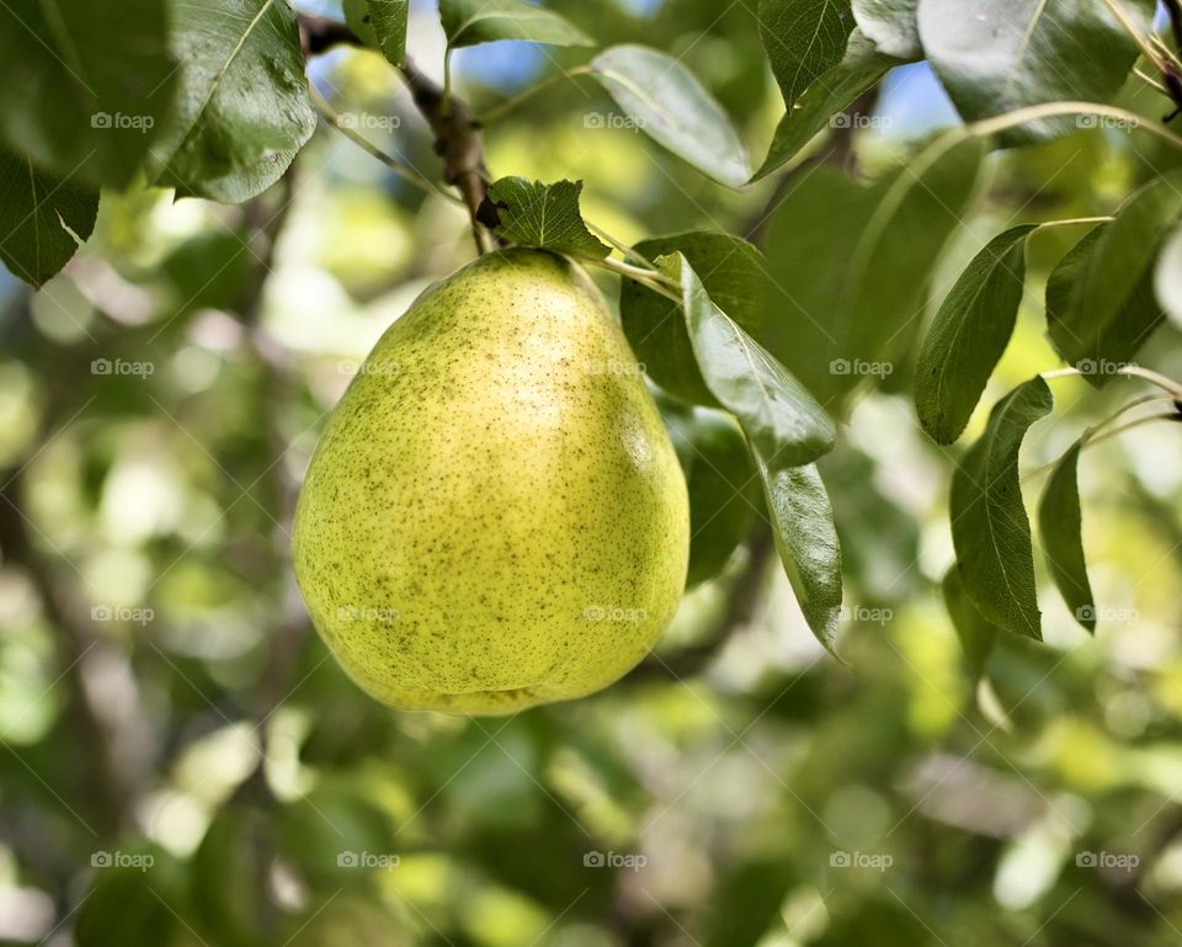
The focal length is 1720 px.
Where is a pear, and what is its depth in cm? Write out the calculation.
Pixel: (495, 498)
Opposite edges: (454, 712), (539, 254)
Apparent size = √((539 - 454)² + (712 - 254)²) = 466 px
Real size ≈ 9.3 cm
Depth = focal length · real size / apparent size = 1720 · 9.3 / 466 = 34.3 cm
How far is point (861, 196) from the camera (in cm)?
31.7
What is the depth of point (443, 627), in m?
0.335
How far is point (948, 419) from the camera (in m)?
0.348
